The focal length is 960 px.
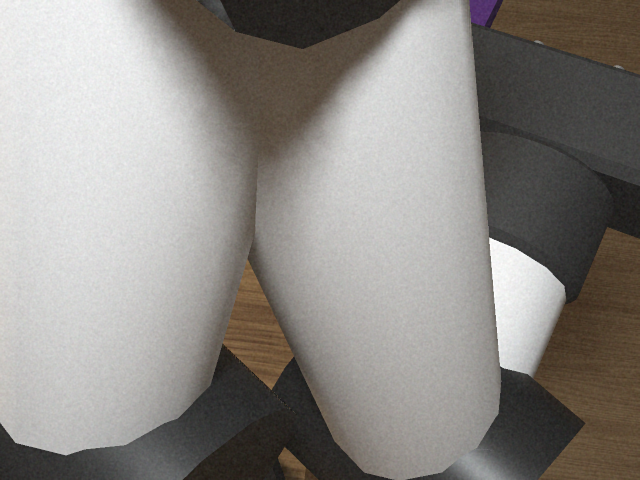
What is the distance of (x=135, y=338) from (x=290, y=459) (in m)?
0.281

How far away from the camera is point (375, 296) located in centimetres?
22.5

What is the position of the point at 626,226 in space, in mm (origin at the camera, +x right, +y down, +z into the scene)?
(129, -6, 403)

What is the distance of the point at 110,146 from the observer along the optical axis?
164mm

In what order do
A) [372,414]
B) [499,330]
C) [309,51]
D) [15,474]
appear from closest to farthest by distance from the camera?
[309,51] < [15,474] < [372,414] < [499,330]

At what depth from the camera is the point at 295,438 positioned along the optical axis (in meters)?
0.354

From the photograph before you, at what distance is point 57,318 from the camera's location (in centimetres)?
20.3

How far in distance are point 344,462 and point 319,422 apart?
0.65 inches

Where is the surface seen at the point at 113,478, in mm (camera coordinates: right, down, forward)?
(-52, 60, 240)

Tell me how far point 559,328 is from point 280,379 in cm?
105.9

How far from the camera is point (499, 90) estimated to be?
0.388 metres

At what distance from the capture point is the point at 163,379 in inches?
8.97

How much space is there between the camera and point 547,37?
1.571 meters

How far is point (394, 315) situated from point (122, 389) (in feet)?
0.219

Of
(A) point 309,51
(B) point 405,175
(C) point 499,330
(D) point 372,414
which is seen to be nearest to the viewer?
(A) point 309,51

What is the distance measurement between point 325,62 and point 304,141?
0.020 meters

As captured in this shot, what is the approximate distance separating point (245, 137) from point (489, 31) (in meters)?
0.250

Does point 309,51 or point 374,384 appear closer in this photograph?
point 309,51

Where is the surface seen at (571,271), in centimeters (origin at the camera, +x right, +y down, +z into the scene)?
(9.5, 1.2, 36.4)

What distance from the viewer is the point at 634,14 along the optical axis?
5.225 ft

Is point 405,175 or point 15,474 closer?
point 405,175

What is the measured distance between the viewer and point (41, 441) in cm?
24.4
